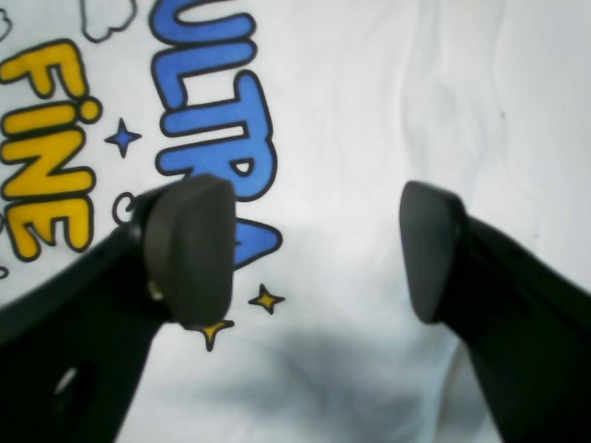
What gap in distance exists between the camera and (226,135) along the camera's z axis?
0.230 metres

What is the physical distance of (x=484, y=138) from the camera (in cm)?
19.5

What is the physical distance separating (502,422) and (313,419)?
0.173 m

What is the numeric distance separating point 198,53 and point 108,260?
0.208 meters

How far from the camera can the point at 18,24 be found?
0.263 meters

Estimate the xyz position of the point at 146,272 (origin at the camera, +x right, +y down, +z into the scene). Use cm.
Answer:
(-3.4, 1.2, 7.8)

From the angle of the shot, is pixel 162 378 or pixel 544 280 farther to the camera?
pixel 162 378

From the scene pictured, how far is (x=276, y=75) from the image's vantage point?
0.225 m

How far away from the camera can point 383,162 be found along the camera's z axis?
20.6 cm

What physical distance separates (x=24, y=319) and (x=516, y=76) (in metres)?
0.242

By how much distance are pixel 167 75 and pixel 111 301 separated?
0.213m

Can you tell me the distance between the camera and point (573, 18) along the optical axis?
18.6 centimetres

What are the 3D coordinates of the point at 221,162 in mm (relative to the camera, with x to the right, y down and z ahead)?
(-49, -39, 229)

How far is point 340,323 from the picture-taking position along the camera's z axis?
0.209 metres

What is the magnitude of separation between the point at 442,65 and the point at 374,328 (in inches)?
6.50

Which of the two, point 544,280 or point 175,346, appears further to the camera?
point 175,346

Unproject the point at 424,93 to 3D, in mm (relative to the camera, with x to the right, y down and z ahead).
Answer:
(79, -78, 203)

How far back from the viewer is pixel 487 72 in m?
0.195

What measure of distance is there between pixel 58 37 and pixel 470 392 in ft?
1.209

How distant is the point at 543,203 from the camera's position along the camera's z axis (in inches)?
7.37
